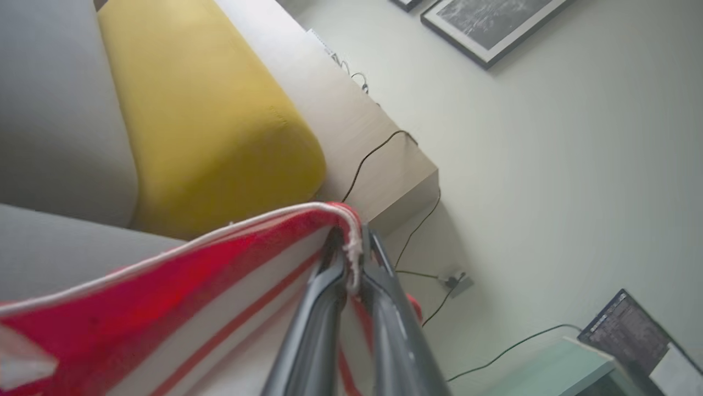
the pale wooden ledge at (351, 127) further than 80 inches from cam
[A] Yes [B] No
B
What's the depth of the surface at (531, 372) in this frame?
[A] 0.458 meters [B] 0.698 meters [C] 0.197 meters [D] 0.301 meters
B
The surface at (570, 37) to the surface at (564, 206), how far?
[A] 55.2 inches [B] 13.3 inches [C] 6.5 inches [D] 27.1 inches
D
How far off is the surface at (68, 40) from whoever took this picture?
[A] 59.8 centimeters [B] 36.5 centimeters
A
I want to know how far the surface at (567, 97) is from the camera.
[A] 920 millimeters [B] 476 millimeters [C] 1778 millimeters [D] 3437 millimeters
A
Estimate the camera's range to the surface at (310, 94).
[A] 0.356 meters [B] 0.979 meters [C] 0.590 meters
B
